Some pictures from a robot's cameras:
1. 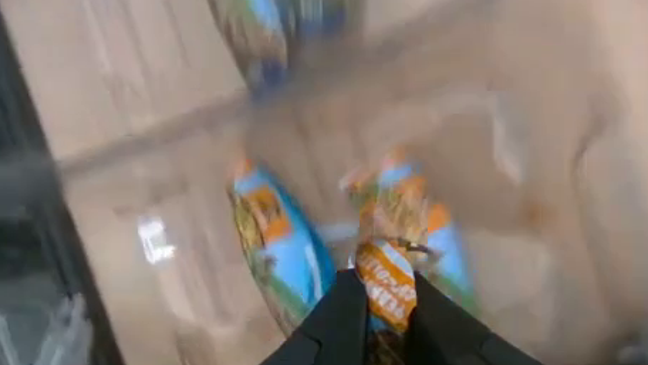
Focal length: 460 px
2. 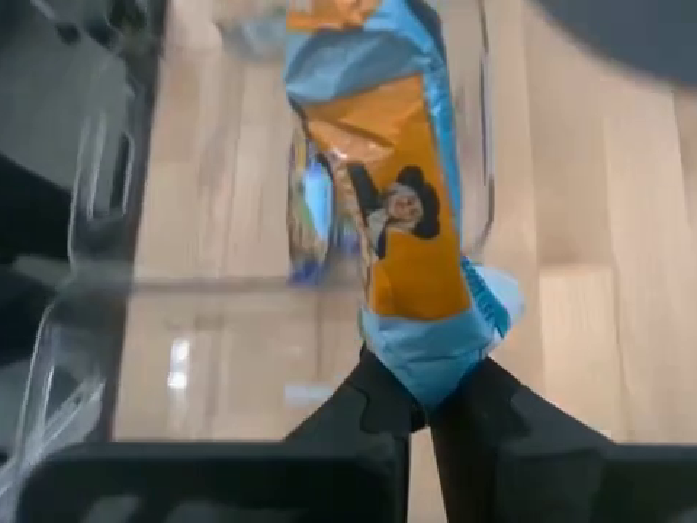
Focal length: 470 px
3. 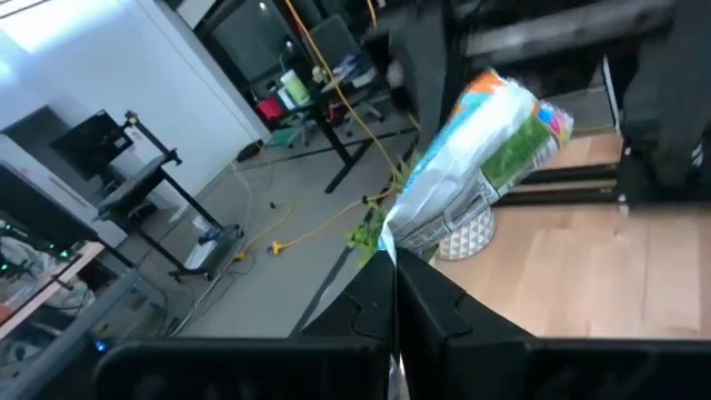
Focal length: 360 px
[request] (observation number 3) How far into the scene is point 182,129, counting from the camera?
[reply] Approximately 192.6 inches.
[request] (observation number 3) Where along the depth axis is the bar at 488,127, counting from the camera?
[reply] About 4.1 inches from the camera.
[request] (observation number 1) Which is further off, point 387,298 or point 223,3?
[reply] My answer is point 223,3.
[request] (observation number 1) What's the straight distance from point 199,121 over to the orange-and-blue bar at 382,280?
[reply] ~8.5 inches
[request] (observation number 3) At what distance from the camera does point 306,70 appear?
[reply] Its depth is about 106.7 inches.
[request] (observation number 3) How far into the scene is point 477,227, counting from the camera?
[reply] Estimated at 22.8 inches.
